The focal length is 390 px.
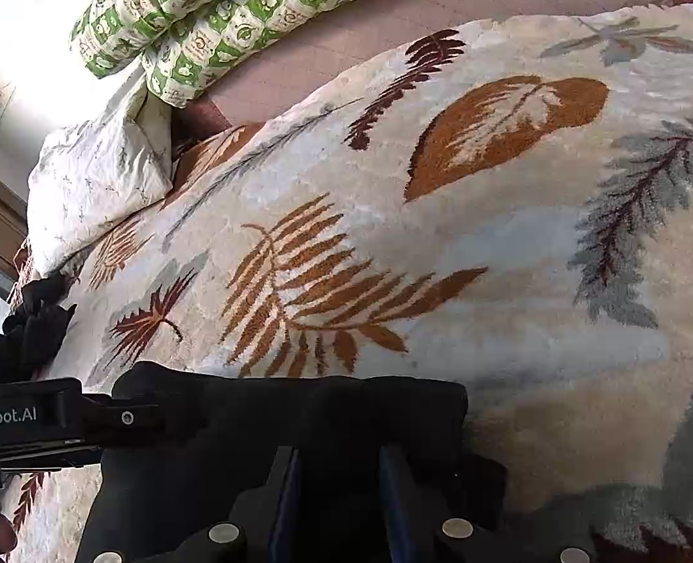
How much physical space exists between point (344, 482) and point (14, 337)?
1.835 ft

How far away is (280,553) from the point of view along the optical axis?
2.53 inches

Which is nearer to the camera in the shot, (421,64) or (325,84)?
(421,64)

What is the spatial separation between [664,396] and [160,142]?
0.615 meters

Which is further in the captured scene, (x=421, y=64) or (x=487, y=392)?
(x=421, y=64)

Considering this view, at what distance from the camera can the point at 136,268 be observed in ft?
1.346

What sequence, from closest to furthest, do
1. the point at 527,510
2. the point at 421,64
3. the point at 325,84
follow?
1. the point at 527,510
2. the point at 421,64
3. the point at 325,84

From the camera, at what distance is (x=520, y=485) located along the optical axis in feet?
0.345

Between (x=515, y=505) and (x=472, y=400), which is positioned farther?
(x=472, y=400)

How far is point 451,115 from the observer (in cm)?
26.7

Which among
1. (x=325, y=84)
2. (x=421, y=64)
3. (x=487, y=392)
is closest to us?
(x=487, y=392)

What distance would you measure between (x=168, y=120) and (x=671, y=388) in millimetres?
649

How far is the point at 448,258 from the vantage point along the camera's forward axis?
0.604 feet

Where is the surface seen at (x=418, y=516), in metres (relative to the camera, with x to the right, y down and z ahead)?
(0.016, 0.048, 0.071)

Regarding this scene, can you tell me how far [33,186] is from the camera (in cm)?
58.9

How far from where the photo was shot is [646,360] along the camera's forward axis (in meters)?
0.106

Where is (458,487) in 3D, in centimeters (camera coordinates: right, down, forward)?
(3.3, 5.8, 9.9)

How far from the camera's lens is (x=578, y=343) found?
12.5 cm

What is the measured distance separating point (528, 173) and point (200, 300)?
9.26 inches

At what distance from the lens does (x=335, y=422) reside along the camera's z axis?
0.391 ft

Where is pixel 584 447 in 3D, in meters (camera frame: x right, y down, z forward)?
(0.078, 0.049, 0.101)

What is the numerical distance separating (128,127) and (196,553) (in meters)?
0.579

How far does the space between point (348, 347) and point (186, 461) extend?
8.6 cm
